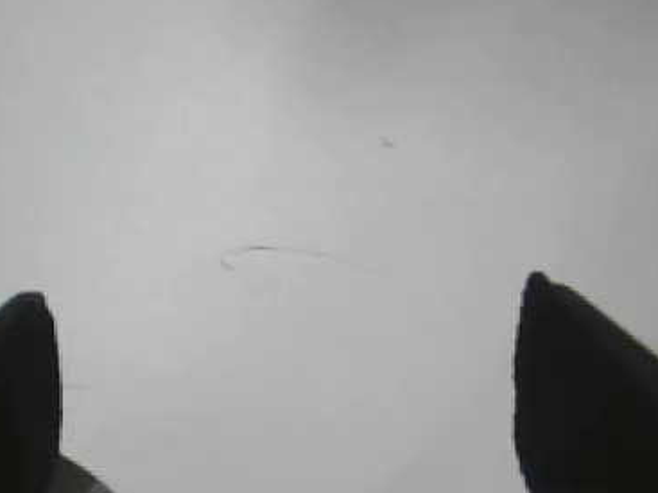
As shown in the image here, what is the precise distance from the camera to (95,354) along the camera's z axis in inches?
11.38

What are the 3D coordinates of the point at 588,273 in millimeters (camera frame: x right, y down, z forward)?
(76, 7, 263)

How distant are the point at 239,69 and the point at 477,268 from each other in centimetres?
9.2

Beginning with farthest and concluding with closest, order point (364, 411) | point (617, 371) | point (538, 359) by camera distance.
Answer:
point (364, 411) → point (538, 359) → point (617, 371)

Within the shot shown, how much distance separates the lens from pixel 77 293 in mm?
282

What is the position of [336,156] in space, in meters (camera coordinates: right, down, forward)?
(0.002, -0.026, 0.257)

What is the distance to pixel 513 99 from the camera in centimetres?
24.6

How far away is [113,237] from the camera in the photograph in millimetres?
274

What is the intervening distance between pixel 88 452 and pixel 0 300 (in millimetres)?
60

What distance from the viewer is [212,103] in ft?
0.84

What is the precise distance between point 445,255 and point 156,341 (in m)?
0.10

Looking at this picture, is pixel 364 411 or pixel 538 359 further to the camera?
pixel 364 411

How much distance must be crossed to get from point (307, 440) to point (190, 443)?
3.9 cm

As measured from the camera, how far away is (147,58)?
0.25 meters

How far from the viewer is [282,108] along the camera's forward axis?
254 millimetres

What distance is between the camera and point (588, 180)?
0.831 ft

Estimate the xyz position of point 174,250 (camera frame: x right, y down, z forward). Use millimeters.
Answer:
(-48, 1, 273)

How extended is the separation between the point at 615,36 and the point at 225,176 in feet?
0.39

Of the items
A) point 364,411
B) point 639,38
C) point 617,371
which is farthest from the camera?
point 364,411

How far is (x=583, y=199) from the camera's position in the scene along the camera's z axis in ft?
0.84

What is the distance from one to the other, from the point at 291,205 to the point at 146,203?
0.148 feet

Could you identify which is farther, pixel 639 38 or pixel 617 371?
pixel 639 38
